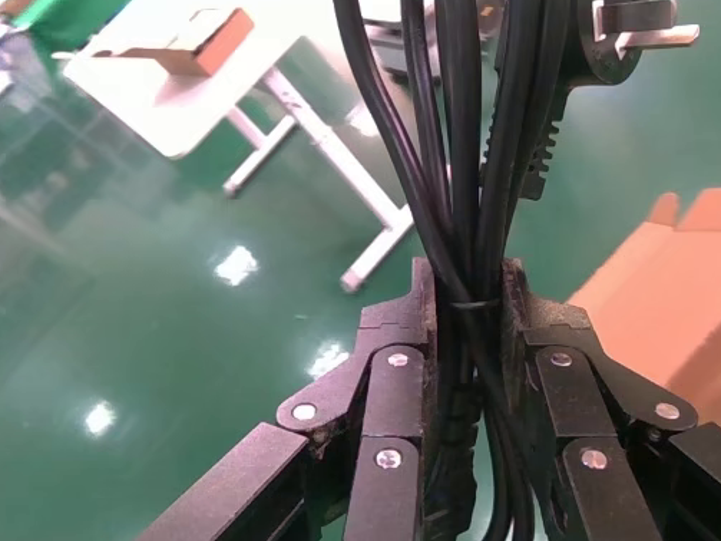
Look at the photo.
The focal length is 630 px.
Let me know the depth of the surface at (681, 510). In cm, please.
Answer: I'd say 9.4 cm.
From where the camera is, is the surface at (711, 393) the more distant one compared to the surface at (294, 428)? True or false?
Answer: true
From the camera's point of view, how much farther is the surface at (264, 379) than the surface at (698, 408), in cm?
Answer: 115.6 cm behind.
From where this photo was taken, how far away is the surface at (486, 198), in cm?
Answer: 13.6 cm or so.
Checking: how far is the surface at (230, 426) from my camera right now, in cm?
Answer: The depth is 160.2 cm.
